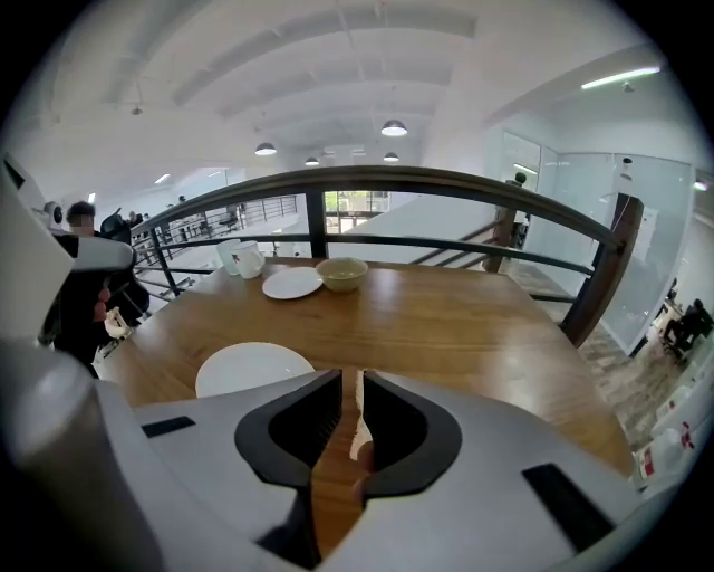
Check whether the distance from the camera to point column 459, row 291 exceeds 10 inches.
yes
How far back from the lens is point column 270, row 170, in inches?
~150.3 inches
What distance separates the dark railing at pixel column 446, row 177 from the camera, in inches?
~16.6 inches
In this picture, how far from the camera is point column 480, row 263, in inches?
~78.1 inches
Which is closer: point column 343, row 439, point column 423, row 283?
point column 343, row 439
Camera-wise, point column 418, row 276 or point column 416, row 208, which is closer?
point column 418, row 276
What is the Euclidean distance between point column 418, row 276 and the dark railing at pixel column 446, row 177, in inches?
~12.6 inches
